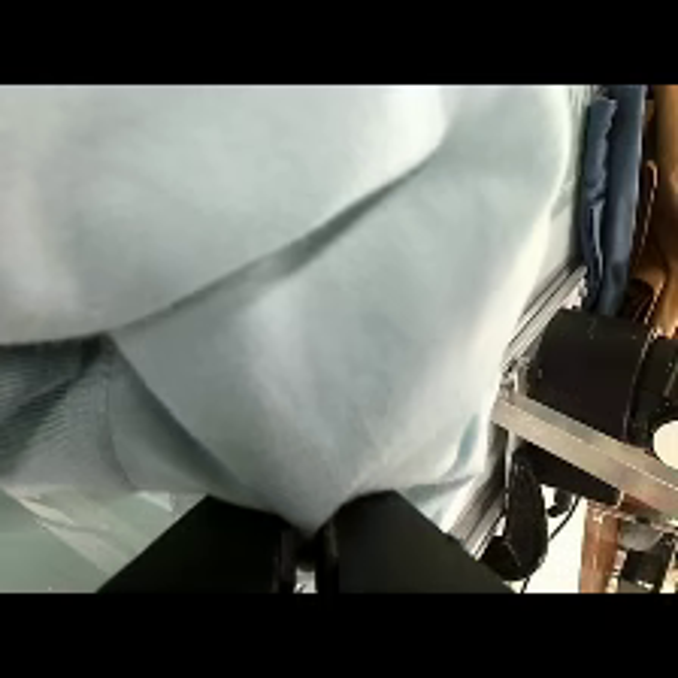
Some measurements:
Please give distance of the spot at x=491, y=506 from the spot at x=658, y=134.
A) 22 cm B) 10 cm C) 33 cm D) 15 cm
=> C)
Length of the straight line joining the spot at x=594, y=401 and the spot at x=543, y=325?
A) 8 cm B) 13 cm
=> A)
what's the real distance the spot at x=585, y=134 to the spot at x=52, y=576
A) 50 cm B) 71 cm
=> A)
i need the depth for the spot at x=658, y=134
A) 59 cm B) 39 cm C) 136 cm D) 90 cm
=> A)
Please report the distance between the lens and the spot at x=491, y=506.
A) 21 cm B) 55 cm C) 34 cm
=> B)
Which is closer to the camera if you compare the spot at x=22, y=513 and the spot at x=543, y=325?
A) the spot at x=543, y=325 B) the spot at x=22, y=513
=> B)
